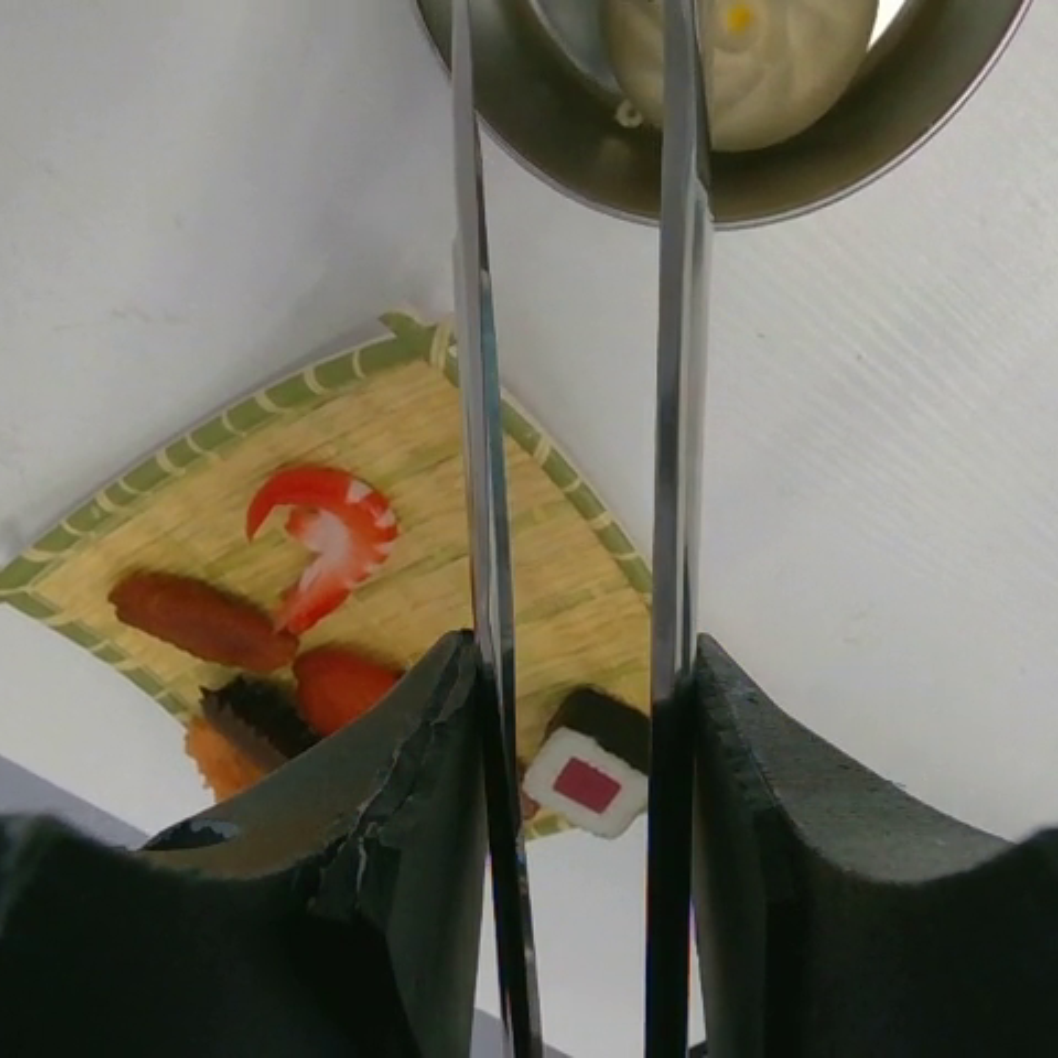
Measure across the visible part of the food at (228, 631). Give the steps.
Real size ~ 6.6 cm
Edges: (117, 583), (290, 658)
Size in the image = sqrt((290 - 117)**2 + (658 - 583)**2) = 189 px
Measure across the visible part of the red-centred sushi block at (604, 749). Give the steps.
Real size ~ 4.8 cm
Edges: (569, 821), (627, 705)
Size in the image = sqrt((627 - 569)**2 + (821 - 705)**2) = 130 px
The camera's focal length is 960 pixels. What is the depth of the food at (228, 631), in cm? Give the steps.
Distance = focal length * real size / size in the image = 960 * 6.6 / 189 = 33.5 cm
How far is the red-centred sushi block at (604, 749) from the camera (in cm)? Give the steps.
Distance = focal length * real size / size in the image = 960 * 4.8 / 130 = 35.4 cm
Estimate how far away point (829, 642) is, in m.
0.329
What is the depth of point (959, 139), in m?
0.233
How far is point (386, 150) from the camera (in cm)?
25.5
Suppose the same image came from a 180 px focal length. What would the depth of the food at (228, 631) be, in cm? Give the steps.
Distance = focal length * real size / size in the image = 180 * 6.6 / 189 = 6.3 cm
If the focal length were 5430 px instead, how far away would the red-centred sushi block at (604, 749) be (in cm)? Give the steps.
Distance = focal length * real size / size in the image = 5430 * 4.8 / 130 = 200.5 cm
